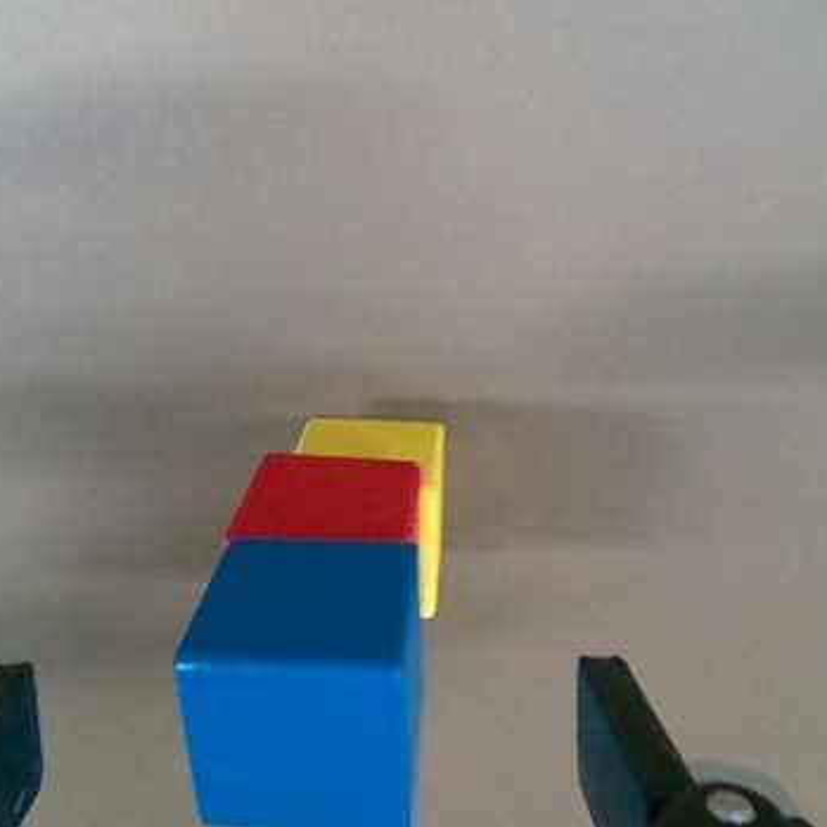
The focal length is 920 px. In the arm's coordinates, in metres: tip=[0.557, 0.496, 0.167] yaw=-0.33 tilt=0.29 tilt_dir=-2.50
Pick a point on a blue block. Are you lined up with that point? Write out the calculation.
Blue block: at (306, 693)
Going straight down, the gripper lands at: (411, 345)
Offset right in the picture ~ -0.006 m
Offset up in the picture ~ -0.023 m
Picture right, in the arm's axes = (cos(yaw), sin(yaw)) = (cos(-0.33), sin(-0.33)) = (0.946, -0.324)
Picture up, in the arm's axes = (-sin(yaw), cos(yaw)) = (0.324, 0.946)
Move = offset right * picture right + offset up * picture up = -0.006 * (0.946, -0.324) + (-0.023) * (0.324, 0.946) = (-0.013, -0.020) m
Target = tip + move = (0.557, 0.496) + (-0.013, -0.020) = (0.544, 0.476) m
Distance to move = sqrt((-0.013)**2 + (-0.020)**2) = 0.024 m
Lined up (within 0.02 m)? 0.024 >= 0.02, so no
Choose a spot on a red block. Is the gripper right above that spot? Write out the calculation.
Red block: at (328, 498)
Going straight down, the gripper lands at: (411, 345)
Offset right in the picture ~ -0.015 m
Offset up in the picture ~ -0.018 m
Picture right, in the arm's axes = (cos(yaw), sin(yaw)) = (cos(-0.33), sin(-0.33)) = (0.946, -0.324)
Picture up, in the arm's axes = (-sin(yaw), cos(yaw)) = (0.324, 0.946)
Move = offset right * picture right + offset up * picture up = -0.015 * (0.946, -0.324) + (-0.018) * (0.324, 0.946) = (-0.020, -0.012) m
Target = tip + move = (0.557, 0.496) + (-0.020, -0.012) = (0.537, 0.484) m
Distance to move = sqrt((-0.020)**2 + (-0.012)**2) = 0.023 m
Lined up (within 0.02 m)? 0.023 >= 0.02, so no
